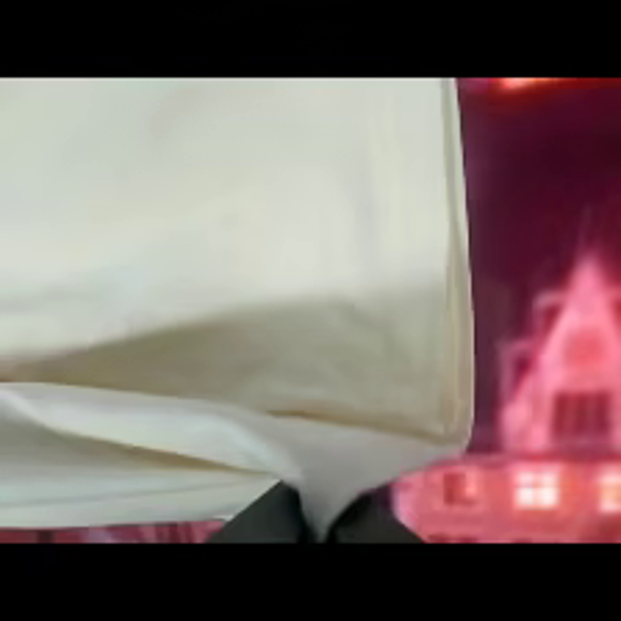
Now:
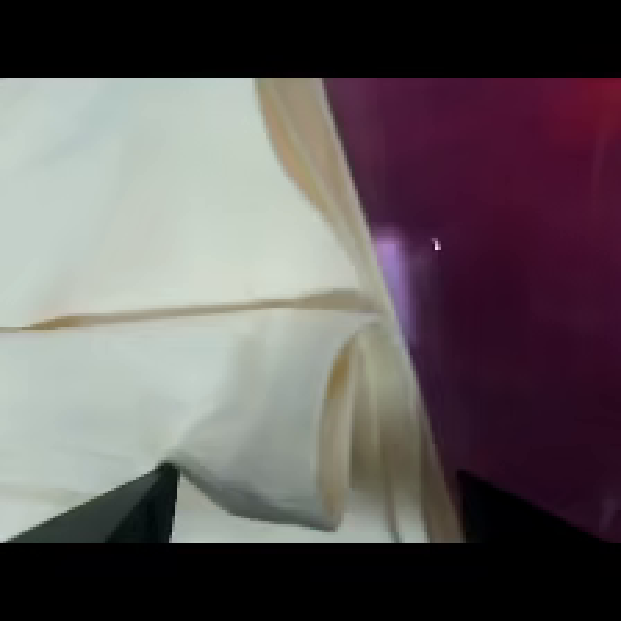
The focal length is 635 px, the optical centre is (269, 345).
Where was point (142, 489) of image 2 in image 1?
on the gripper
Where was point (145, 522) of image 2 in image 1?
on the gripper
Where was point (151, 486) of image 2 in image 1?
on the gripper
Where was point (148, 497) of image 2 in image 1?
on the gripper
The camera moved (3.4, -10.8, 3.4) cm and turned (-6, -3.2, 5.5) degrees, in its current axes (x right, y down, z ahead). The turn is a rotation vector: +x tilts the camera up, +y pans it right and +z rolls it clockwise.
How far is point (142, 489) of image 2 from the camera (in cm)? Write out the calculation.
In image 1: it moves with the camera, so can't triangulate
Estimated depth ≈ 14.4 cm
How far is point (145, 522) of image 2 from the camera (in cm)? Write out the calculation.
In image 1: it moves with the camera, so can't triangulate
Estimated depth ≈ 14.1 cm
